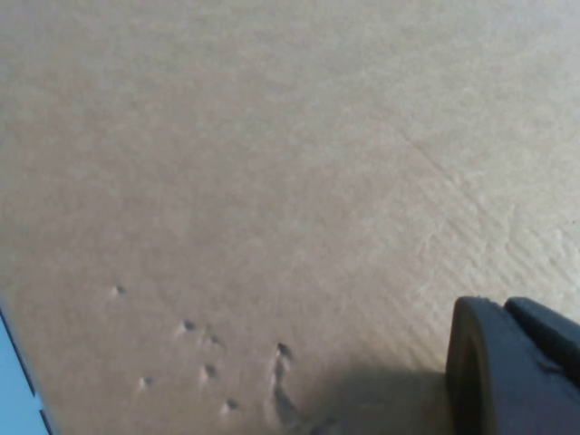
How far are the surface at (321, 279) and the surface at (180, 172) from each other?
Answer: I get 4.8 cm.
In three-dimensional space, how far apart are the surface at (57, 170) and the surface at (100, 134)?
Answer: About 1.6 cm apart.
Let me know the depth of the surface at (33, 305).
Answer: I'd say 11.9 cm.
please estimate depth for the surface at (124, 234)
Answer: Maybe 13.2 cm.
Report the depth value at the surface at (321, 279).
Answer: Depth: 12.9 cm.
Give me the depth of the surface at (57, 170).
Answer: Maybe 14.2 cm.
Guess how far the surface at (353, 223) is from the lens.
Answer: Looks like 14.0 cm.
